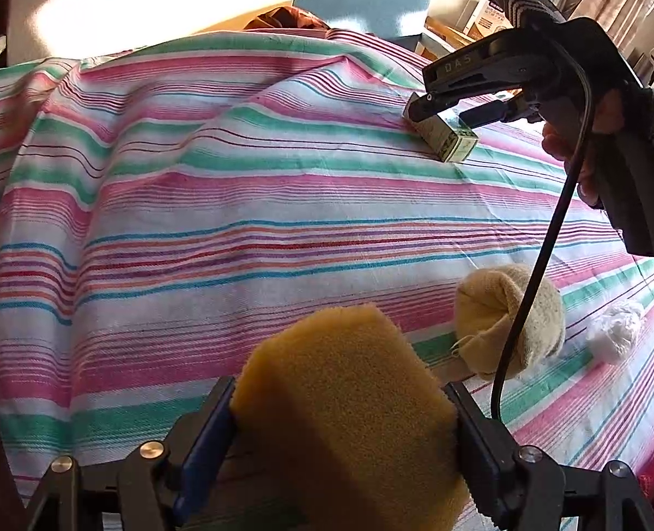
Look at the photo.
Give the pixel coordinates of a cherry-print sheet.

The camera can't see the cherry-print sheet from here.

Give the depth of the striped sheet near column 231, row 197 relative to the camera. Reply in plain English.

17.1cm from the camera.

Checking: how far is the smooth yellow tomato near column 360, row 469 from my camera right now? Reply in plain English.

I can't tell, because I don't see any smooth yellow tomato.

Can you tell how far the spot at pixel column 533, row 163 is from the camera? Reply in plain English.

Close to 36.3cm.

